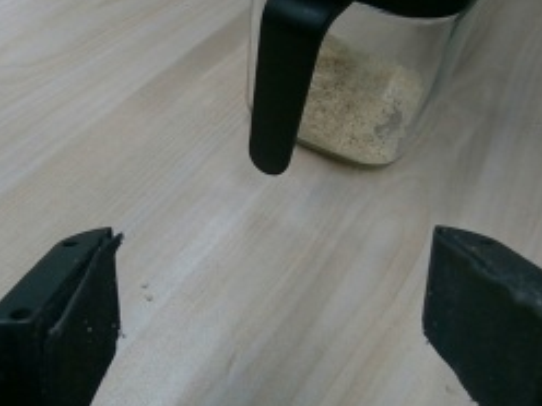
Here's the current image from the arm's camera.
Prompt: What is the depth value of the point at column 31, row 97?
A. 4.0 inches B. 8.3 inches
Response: B

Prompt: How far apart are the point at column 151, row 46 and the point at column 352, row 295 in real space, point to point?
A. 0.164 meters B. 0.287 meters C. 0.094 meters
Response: A

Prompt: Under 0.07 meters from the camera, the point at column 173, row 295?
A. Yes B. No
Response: B

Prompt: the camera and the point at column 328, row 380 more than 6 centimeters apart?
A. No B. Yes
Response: B

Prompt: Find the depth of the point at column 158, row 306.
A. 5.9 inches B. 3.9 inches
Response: A

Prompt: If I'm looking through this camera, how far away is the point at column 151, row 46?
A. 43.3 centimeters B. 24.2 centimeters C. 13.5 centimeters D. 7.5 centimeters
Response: B

